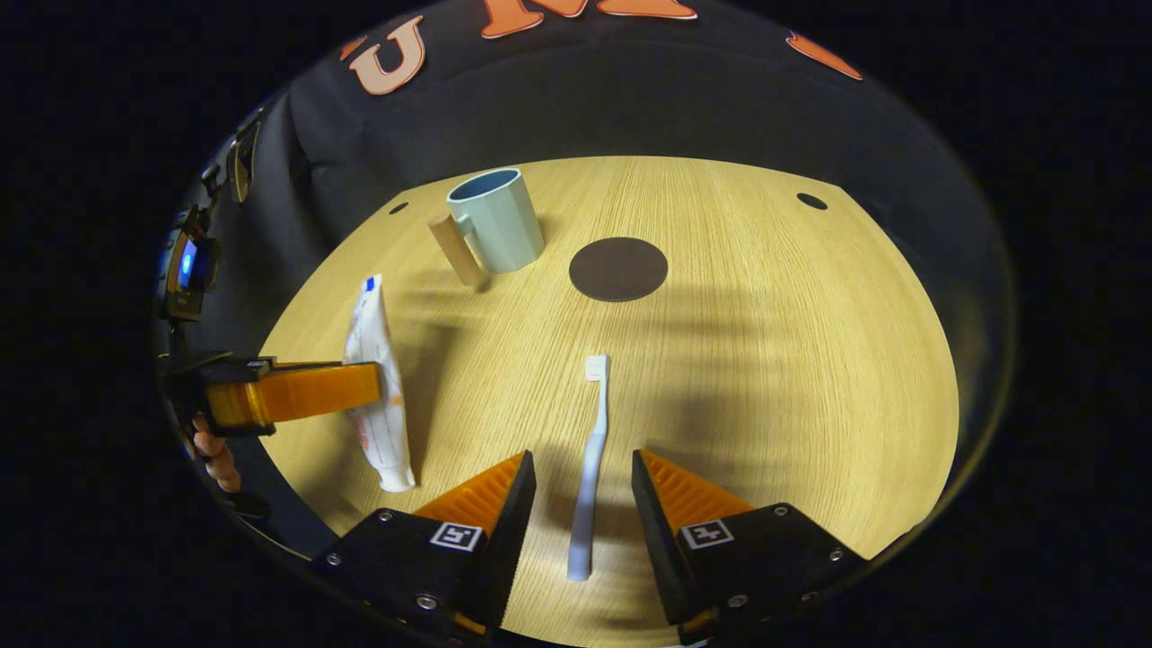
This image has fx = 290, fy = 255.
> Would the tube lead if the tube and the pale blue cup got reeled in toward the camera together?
yes
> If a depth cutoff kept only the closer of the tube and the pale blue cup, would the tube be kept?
yes
